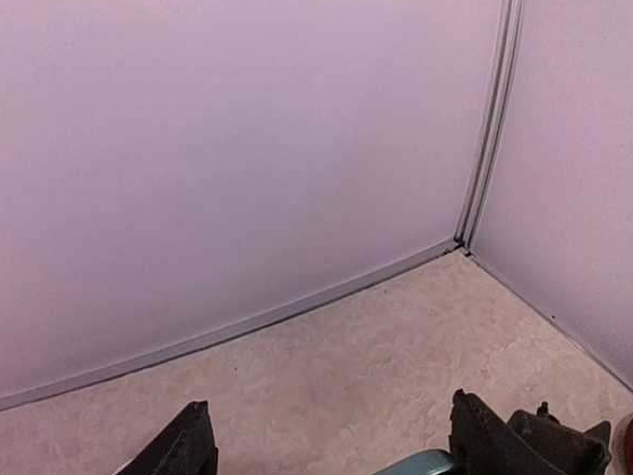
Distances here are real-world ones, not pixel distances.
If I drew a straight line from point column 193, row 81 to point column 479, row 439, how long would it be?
39.0 cm.
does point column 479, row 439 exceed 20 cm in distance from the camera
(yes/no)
No.
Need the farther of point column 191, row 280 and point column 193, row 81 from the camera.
Point column 191, row 280.
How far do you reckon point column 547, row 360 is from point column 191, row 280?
53.8 cm.
